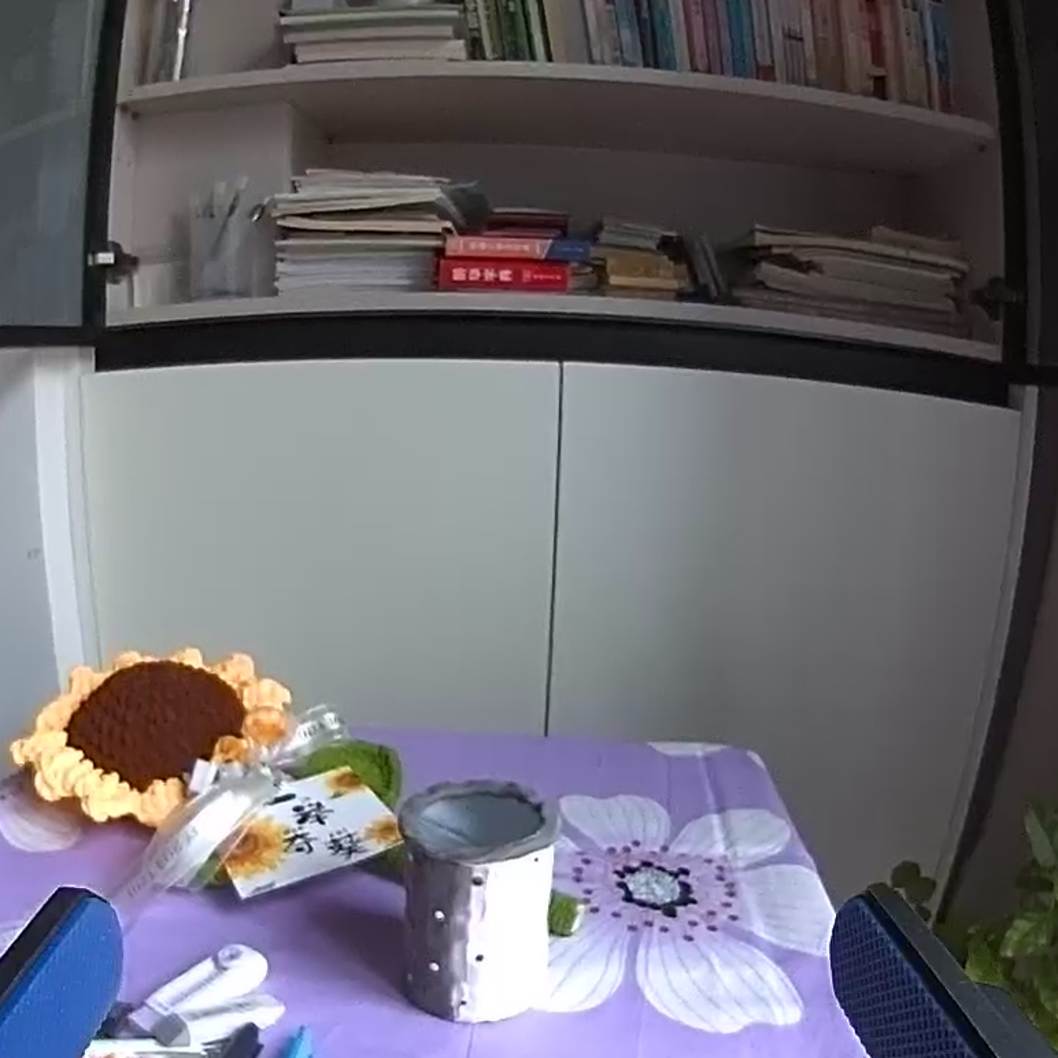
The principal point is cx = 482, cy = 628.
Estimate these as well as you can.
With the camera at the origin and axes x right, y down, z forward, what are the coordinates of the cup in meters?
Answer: (0.001, 0.107, 0.353)
